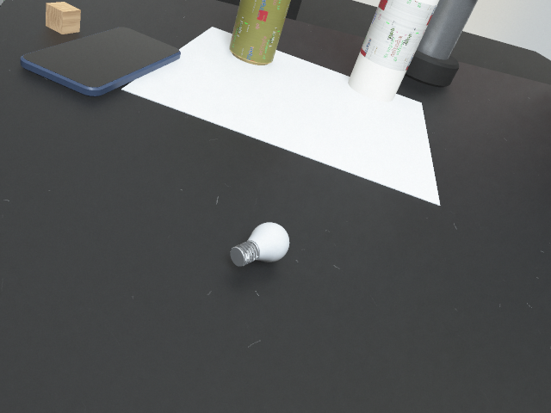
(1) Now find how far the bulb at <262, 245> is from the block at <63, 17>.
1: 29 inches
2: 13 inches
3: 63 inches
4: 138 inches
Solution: 2: 13 inches
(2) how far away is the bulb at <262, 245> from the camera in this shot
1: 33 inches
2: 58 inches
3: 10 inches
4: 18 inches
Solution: 3: 10 inches
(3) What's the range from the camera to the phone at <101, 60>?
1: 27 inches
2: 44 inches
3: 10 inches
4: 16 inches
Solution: 4: 16 inches
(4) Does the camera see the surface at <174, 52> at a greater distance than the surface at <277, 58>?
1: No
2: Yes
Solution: 1: No
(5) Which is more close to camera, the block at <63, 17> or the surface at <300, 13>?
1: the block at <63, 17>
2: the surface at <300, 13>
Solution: 1: the block at <63, 17>
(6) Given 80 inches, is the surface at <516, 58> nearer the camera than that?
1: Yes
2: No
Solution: 2: No
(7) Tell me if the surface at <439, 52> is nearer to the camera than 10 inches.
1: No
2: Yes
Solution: 1: No
